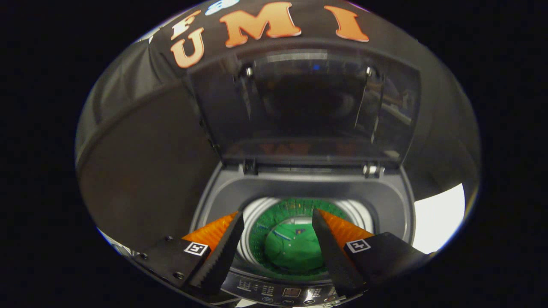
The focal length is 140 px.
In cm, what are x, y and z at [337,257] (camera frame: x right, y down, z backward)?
(4.0, 7.6, -6.6)

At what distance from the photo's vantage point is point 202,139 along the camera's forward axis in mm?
310

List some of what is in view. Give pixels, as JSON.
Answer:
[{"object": "pale metal drum wall", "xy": [256, 211]}, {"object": "lid", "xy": [308, 107]}, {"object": "control panel", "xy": [291, 293]}, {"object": "washing machine", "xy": [222, 192]}]

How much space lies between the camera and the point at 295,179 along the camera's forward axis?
0.762 feet

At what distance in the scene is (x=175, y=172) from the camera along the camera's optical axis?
0.782 ft

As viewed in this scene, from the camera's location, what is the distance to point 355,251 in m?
0.06

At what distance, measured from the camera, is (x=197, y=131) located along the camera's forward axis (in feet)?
0.96

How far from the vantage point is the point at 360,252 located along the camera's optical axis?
2.31 inches

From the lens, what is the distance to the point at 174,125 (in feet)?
0.74

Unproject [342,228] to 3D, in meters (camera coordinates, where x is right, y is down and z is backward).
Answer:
(0.059, 0.072, -0.103)

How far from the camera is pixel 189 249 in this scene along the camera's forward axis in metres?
0.06

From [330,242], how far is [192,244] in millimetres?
104
